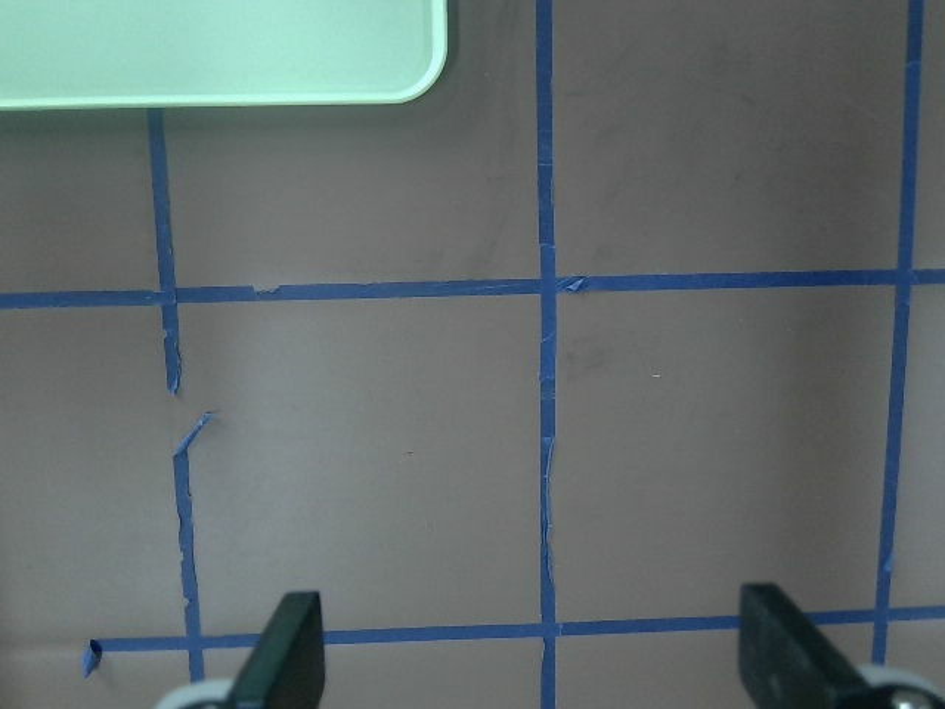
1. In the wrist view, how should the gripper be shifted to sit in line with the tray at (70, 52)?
Left by 25.9 centimeters / up by 21.4 centimeters.
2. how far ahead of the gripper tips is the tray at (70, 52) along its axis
27.2 centimeters.
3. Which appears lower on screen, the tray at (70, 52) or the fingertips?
The fingertips.
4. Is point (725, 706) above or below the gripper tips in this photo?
Below.
